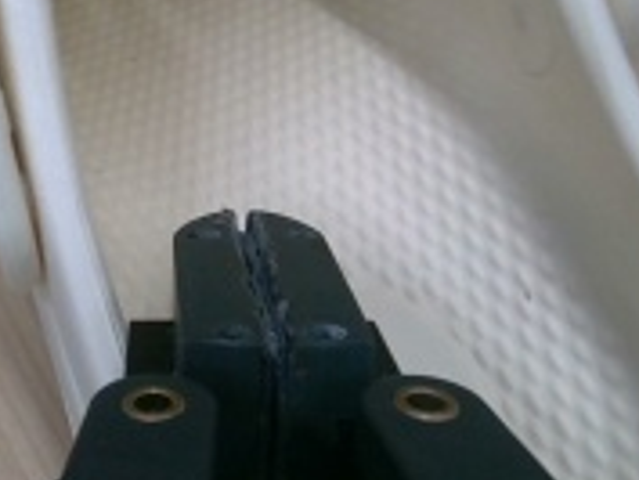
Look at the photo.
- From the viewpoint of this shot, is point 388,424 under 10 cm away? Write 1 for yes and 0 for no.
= 1
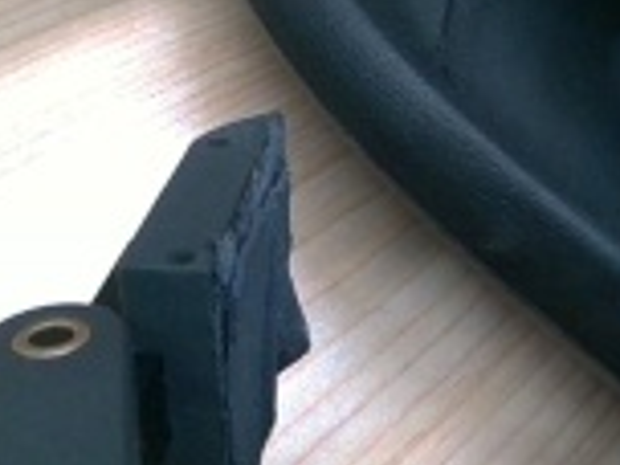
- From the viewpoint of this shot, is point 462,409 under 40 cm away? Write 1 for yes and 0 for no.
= 1
